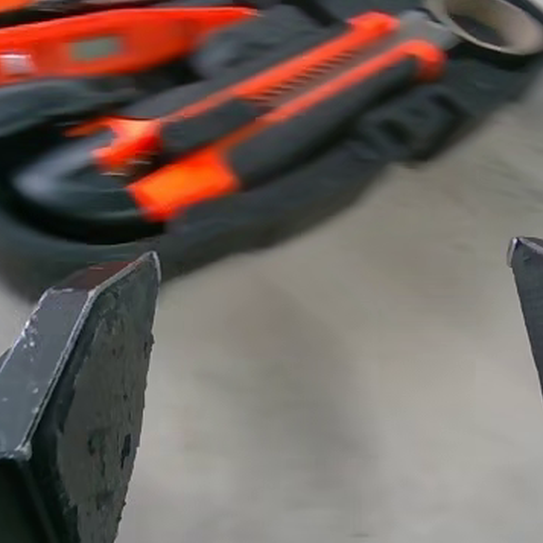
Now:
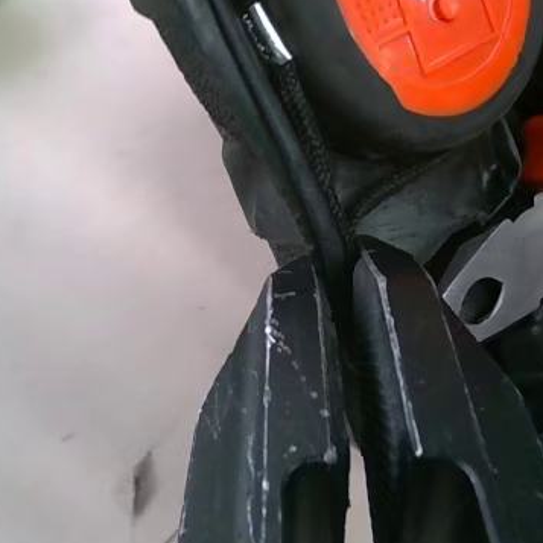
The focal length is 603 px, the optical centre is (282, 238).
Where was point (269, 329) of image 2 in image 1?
on the gripper
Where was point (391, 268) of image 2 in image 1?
on the gripper
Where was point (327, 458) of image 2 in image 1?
on the gripper
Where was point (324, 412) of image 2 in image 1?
on the gripper
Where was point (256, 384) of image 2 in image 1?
on the gripper
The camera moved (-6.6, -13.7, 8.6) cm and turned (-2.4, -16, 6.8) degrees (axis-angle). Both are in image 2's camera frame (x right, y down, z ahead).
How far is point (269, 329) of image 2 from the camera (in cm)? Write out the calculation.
Same point in image 1: it moves with the camera, so can't triangulate
Depth by eye ≈ 7.2 cm
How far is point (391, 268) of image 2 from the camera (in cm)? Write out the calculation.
Same point in image 1: it moves with the camera, so can't triangulate
Depth by eye ≈ 8.6 cm
